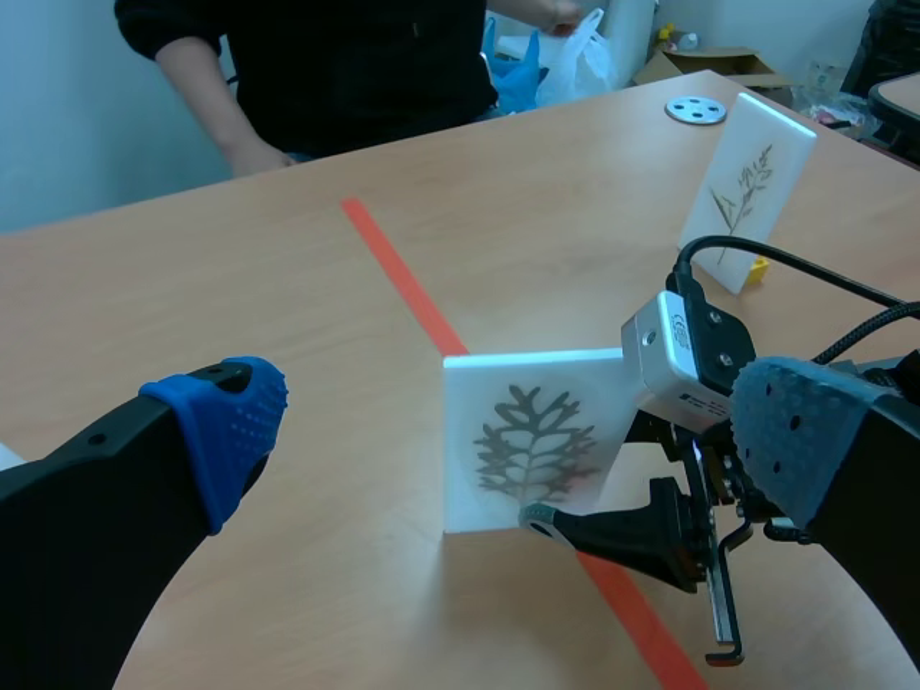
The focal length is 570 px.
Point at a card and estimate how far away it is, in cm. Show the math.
Position in the image: (538, 423)
Opposite edges: (446, 445), (624, 436)
Span in pixels = √((624 − 446)² + (445 − 436)²) = 178 px
Real span ≈ 8.6 cm
Distance = focal length × real span ÷ span in pixels = 570 × 8.6 ÷ 178 = 27.5 cm
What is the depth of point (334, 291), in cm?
48.2
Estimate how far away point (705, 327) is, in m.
0.209
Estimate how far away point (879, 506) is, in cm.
8.1
